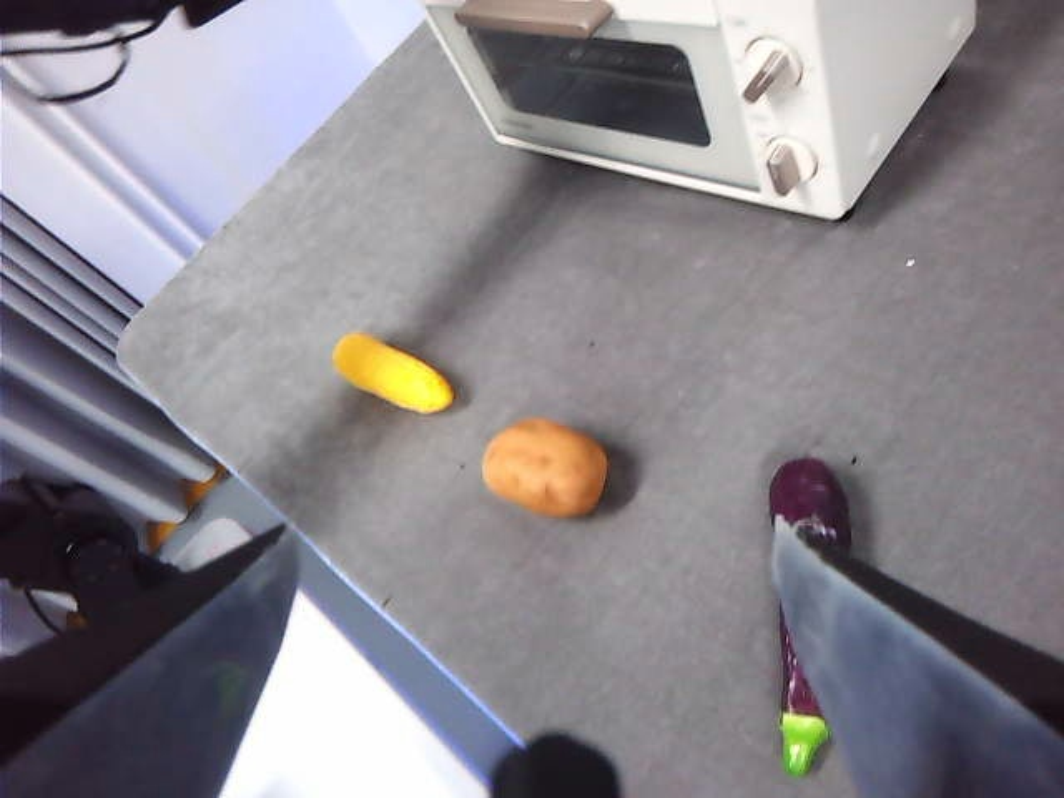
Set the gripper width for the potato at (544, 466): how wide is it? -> 2 inches.
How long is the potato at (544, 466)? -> 3 inches.
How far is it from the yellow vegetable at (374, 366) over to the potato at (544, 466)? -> 8 inches.
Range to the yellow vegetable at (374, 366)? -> 24 inches.
